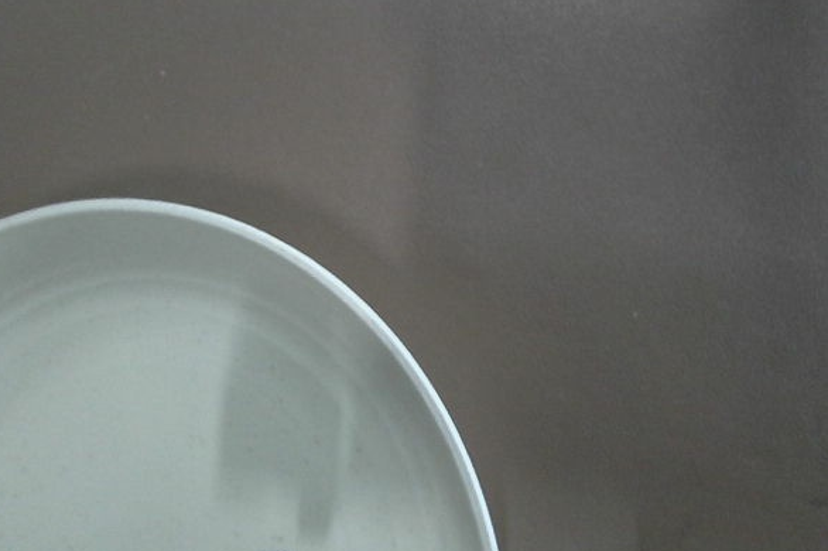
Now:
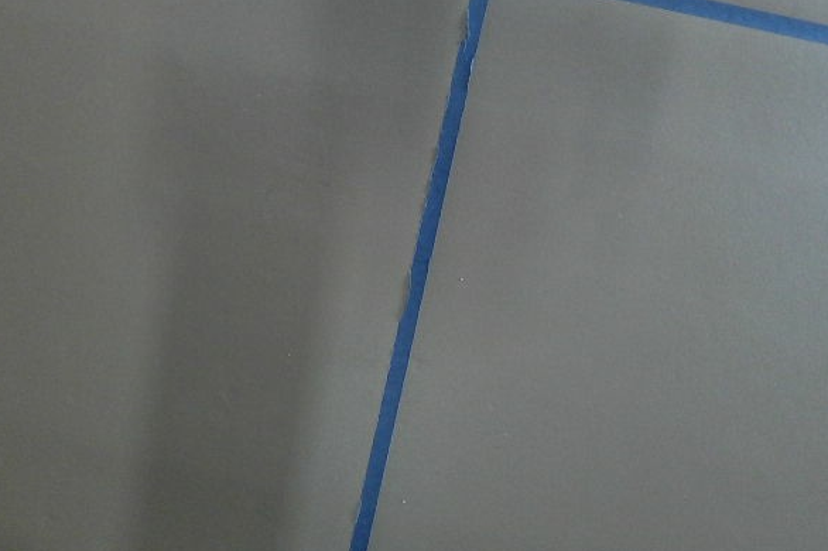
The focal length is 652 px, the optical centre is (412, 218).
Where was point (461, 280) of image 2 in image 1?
out of view
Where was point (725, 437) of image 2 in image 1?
out of view
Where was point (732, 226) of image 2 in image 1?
out of view
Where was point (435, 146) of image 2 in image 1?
out of view
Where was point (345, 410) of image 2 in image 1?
out of view
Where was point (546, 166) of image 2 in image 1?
out of view
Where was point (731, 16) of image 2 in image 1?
out of view
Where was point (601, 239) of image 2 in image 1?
out of view
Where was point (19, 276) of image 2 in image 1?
out of view
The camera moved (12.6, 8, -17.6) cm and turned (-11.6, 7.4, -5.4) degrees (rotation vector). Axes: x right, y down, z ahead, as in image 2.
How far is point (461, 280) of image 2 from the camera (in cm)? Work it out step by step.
Match in image 1: out of view, so can't triangulate
Estimated depth ≈ 37.7 cm
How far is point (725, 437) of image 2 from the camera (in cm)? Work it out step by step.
Match in image 1: out of view, so can't triangulate
Estimated depth ≈ 38.1 cm
